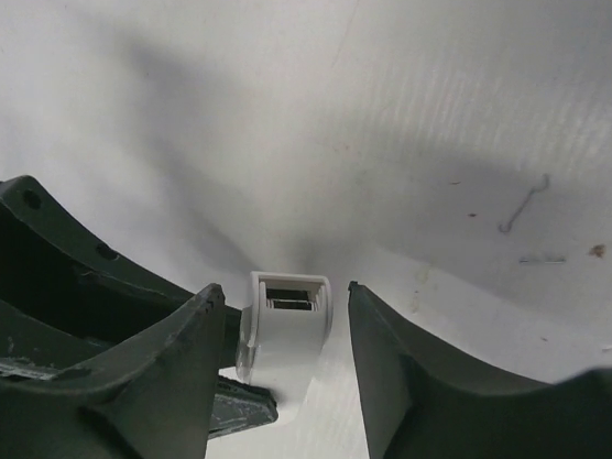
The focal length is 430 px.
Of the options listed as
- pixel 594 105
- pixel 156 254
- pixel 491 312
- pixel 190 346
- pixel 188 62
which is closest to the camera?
pixel 190 346

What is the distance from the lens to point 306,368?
145 millimetres

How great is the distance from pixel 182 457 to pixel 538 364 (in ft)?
0.367

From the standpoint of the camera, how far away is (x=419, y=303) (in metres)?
0.158

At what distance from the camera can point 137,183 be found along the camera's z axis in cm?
25.6

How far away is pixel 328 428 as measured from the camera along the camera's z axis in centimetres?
19.9

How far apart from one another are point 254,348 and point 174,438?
59mm

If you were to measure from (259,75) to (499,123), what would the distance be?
3.93 inches

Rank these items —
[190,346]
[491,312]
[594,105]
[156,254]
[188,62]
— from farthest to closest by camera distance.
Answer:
1. [156,254]
2. [188,62]
3. [491,312]
4. [594,105]
5. [190,346]

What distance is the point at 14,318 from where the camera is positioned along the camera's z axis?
12.4 centimetres

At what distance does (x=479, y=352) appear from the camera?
0.148m

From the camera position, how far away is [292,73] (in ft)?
0.567

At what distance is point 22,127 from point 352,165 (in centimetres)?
31.5

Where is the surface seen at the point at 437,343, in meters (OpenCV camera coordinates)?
(0.028, 0.025, 0.092)

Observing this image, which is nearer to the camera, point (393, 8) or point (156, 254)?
point (393, 8)

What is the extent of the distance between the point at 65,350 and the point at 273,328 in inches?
2.57

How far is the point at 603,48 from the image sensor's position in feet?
0.371

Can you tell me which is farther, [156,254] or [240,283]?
[156,254]

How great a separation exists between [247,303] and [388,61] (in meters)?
0.096

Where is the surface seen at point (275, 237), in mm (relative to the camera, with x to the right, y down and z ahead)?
(-14, 4, 196)

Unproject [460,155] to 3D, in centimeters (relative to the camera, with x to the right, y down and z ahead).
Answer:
(4.9, -2.4, 13.9)

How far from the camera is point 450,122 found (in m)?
0.139

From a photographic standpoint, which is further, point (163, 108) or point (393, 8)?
point (163, 108)
